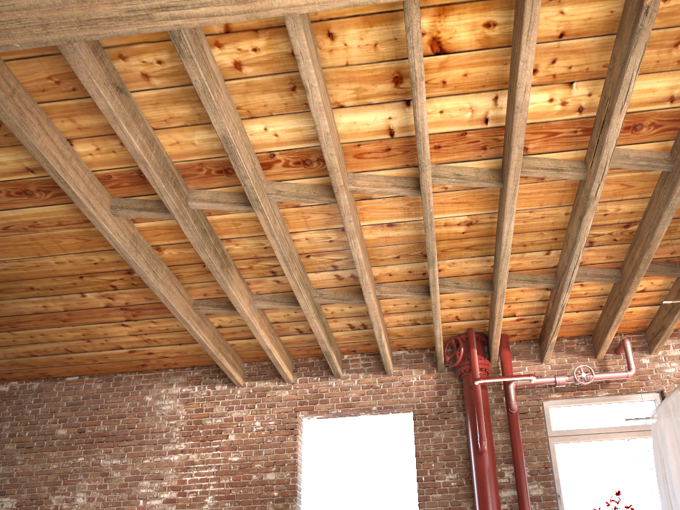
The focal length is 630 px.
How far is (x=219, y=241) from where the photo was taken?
17.4ft

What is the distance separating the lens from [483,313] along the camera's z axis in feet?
21.2

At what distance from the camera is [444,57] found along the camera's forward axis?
12.2 ft

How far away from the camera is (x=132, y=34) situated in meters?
3.01

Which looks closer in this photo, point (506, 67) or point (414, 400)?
point (506, 67)

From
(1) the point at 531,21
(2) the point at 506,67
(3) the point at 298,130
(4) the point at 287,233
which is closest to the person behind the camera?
(1) the point at 531,21

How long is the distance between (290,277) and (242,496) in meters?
2.90

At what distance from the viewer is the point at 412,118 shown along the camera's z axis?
4.13 meters

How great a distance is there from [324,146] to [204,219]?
57.1 inches

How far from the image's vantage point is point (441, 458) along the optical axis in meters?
6.56

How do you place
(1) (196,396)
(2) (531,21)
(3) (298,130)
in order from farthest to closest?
(1) (196,396) → (3) (298,130) → (2) (531,21)

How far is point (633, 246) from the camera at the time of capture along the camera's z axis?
5.30 meters

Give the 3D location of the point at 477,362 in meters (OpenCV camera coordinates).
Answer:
(1.45, 1.13, 6.55)

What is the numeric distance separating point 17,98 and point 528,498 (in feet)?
17.8

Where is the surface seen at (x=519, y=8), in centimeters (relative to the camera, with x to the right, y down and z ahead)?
(91, -125, 329)

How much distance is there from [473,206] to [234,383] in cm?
375

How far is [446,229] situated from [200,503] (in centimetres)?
409

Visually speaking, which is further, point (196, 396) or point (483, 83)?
point (196, 396)

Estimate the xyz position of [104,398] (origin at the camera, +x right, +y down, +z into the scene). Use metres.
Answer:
(-2.79, 1.71, 7.61)

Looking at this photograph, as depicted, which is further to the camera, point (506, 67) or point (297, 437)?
point (297, 437)

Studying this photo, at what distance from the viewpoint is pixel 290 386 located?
726cm

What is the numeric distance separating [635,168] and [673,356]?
3290 millimetres

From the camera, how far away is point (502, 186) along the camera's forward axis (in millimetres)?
4527
